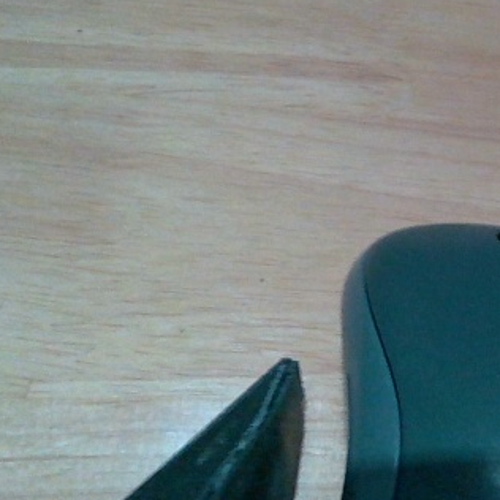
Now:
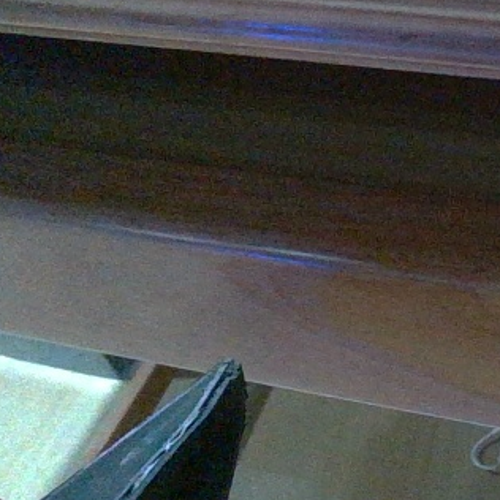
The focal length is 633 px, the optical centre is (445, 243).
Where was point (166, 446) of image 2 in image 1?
on the gripper
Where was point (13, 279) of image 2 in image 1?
out of view
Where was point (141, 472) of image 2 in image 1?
on the gripper
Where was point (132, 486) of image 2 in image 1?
on the gripper
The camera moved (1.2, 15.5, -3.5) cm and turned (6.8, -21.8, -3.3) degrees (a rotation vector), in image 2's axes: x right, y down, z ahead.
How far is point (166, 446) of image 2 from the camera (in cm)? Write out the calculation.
Same point in image 1: it moves with the camera, so can't triangulate
Depth by eye ≈ 7.7 cm
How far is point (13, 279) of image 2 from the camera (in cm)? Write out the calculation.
Same point in image 1: out of view, so can't triangulate
Depth by eye ≈ 13.1 cm
